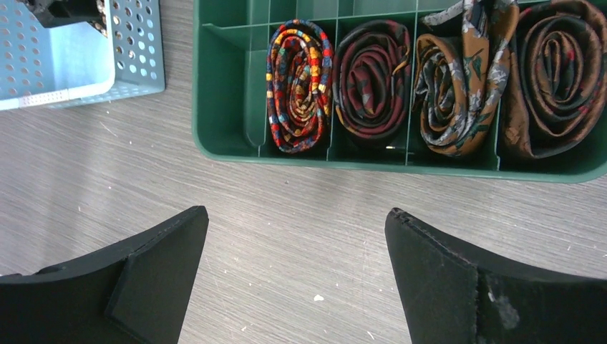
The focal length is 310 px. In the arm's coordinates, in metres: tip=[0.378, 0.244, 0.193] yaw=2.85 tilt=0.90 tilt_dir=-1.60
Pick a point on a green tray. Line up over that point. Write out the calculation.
Green tray: pixel (224, 59)
Where the gripper would land: (350, 191)
Offset right in the picture ≈ -0.115 m
Offset up in the picture ≈ 0.129 m
Picture right, in the arm's axes = (cos(yaw), sin(yaw)) = (cos(2.85), sin(2.85)) = (-0.958, 0.287)
Picture up, in the arm's axes = (-sin(yaw), cos(yaw)) = (-0.287, -0.958)
Move = offset right × picture right + offset up × picture up = -0.115 × (-0.958, 0.287) + 0.129 × (-0.287, -0.958) = (0.073, -0.157) m
New position = tip + move = (0.378, 0.244) + (0.073, -0.157) = (0.451, 0.087) m
Length of the move = √(0.073² + (-0.157)²) = 0.173 m
Lined up before moving (within 0.02 m)? 0.173 ≥ 0.02, so no
